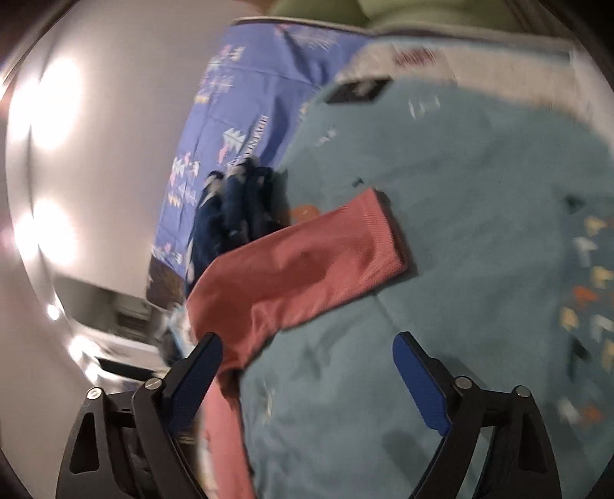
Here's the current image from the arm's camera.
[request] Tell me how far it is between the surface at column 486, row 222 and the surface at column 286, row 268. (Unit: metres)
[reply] approx 0.165m
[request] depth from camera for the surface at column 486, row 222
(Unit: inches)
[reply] Estimated at 4.4in.
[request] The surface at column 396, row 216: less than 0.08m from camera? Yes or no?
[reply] No.
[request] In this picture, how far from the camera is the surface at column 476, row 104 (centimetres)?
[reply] That's 13.7cm.
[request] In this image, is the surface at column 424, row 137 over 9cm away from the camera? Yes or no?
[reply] Yes.
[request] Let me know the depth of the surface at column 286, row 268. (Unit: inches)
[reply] Somewhere near 8.4in.
